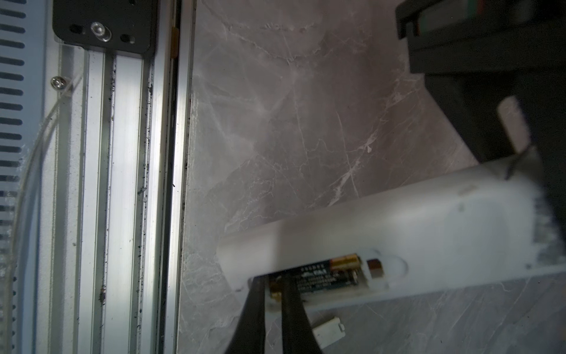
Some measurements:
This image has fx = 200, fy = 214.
If the robot moves its gripper to the right, does the gripper move toward the small white battery cover @ column 328, row 334?
Answer: yes
To get to the small white battery cover @ column 328, row 334 in this view, which way must the aluminium rail @ column 122, row 183 slide, left or right?
Answer: right
Does a forward translation of 4 centimeters carry the gripper's fingertips past the point level with the aluminium rail @ column 122, row 183?
Answer: no
Should the aluminium rail @ column 122, row 183 go down or up in the frame in order to reach the small white battery cover @ column 328, row 334?
Answer: down
Is a 3 centimeters forward movement of the gripper going to undershoot the small white battery cover @ column 328, row 334 with the fingertips?
Answer: yes
